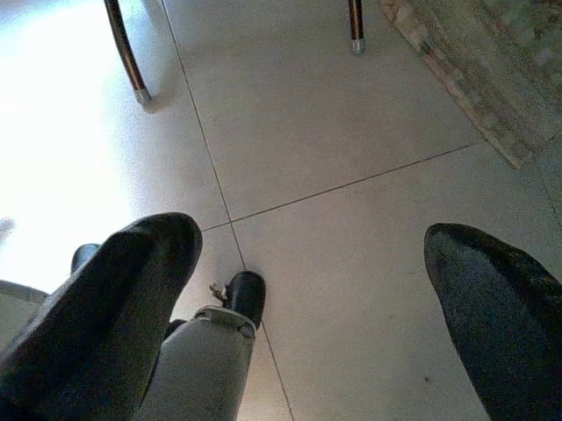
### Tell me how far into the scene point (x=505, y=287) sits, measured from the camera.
2.7 inches.

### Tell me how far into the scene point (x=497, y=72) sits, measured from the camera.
24.0 inches.

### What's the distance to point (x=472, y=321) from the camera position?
3.1 inches.

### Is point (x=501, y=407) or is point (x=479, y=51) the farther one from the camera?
Point (x=479, y=51).

